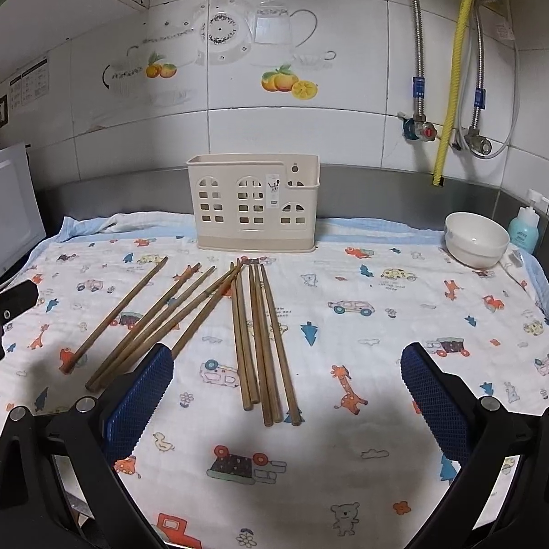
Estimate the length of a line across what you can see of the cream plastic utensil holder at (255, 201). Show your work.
Actual span ≈ 18.5 cm
Edge pixels: (193, 202), (316, 203)
Span in pixels = √((316 − 193)² + (203 − 202)²) = 123 px
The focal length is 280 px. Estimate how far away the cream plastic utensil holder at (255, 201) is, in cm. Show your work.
Depth = focal length × actual span ÷ span in pixels = 280 × 18.5 ÷ 123 = 42.1 cm
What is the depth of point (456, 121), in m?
0.42
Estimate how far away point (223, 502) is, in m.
0.14
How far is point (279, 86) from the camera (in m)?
0.42
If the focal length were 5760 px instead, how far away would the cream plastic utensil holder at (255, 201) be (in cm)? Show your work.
Depth = focal length × actual span ÷ span in pixels = 5760 × 18.5 ÷ 123 = 866.3 cm
